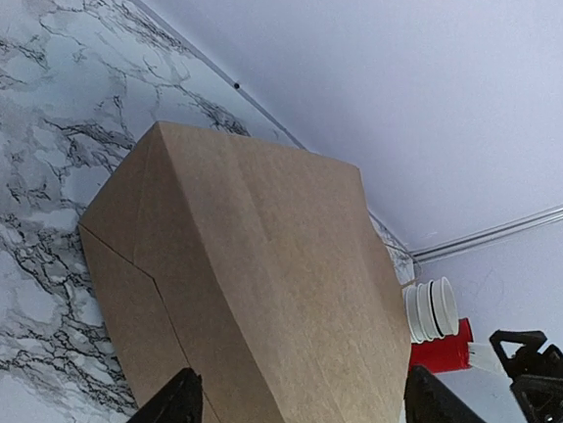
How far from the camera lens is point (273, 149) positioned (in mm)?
251

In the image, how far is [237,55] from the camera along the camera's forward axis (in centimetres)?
43.9

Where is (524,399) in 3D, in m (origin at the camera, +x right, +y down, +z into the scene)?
(0.224, 0.177, 0.215)

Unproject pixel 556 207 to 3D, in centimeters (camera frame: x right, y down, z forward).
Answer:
(78.3, -1.4, 71.6)

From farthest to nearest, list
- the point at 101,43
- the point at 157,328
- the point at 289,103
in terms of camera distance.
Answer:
the point at 289,103, the point at 101,43, the point at 157,328

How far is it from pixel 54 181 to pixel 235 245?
16.2 centimetres

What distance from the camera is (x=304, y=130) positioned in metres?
0.563

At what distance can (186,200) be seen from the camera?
157mm

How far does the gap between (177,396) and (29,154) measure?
0.225 metres

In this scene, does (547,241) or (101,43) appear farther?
(547,241)

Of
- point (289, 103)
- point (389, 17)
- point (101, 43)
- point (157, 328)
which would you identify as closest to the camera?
point (157, 328)

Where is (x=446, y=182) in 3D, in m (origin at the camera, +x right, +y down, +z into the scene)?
(0.363, -0.064, 0.664)

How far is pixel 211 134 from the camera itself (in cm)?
19.4

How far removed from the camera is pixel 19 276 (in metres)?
0.172

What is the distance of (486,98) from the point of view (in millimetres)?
465

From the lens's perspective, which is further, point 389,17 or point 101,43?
point 389,17

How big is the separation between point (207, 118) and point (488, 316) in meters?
0.855

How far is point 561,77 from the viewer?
1.297 ft

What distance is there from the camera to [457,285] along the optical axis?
2.808ft

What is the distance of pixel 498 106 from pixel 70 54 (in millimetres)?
625

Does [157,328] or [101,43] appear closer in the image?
[157,328]

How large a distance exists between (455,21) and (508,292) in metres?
0.734

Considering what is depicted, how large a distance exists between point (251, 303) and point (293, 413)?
0.208 ft
